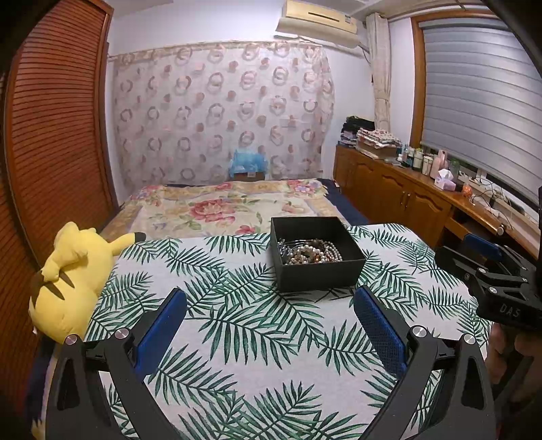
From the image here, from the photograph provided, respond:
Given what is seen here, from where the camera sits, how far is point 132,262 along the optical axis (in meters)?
0.33

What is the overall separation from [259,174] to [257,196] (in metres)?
0.76

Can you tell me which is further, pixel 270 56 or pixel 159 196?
pixel 270 56

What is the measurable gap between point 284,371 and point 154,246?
0.33m

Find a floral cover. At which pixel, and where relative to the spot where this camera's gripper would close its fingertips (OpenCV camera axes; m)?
[230,206], offset (-0.228, -0.170, 1.049)

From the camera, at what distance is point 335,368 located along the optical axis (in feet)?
0.64

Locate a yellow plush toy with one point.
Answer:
(75,278)

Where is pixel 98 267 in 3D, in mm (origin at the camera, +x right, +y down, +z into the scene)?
(-526, 113, 468)

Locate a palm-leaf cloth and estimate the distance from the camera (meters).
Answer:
(237, 322), 0.251 meters

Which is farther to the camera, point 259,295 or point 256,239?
point 256,239

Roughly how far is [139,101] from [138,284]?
2.09 metres

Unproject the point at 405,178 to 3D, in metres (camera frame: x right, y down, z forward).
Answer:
(0.992, -0.381, 1.262)

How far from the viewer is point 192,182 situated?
204.6 cm

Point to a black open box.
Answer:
[318, 271]

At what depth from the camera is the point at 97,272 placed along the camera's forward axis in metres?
0.46

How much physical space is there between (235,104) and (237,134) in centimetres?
31.3

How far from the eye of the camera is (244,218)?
1.07 meters

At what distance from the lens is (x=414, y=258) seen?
36.8 cm

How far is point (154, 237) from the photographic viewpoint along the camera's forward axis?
86.0 cm

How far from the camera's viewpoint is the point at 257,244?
398 mm

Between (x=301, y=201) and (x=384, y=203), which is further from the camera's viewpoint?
(x=384, y=203)
